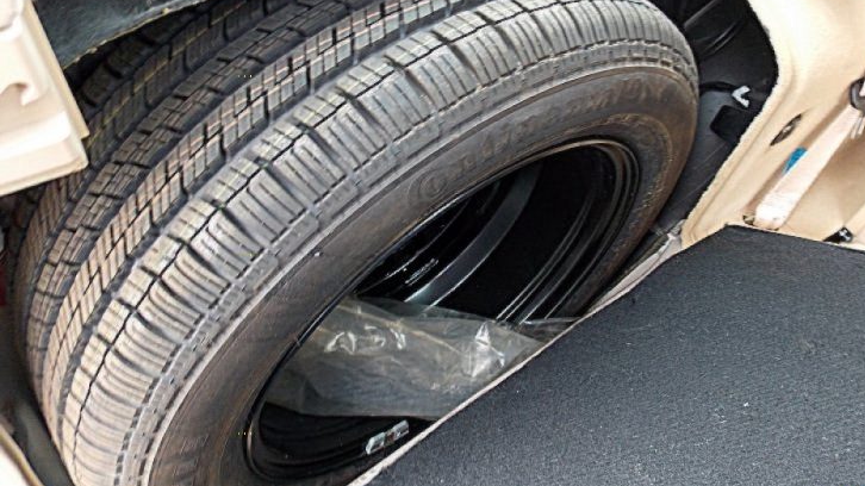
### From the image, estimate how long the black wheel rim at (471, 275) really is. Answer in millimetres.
436 mm

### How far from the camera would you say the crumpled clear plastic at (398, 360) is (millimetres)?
1050 mm

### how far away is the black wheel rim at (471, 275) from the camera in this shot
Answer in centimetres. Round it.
114 cm

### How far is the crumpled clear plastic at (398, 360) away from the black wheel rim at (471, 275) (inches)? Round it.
5 in

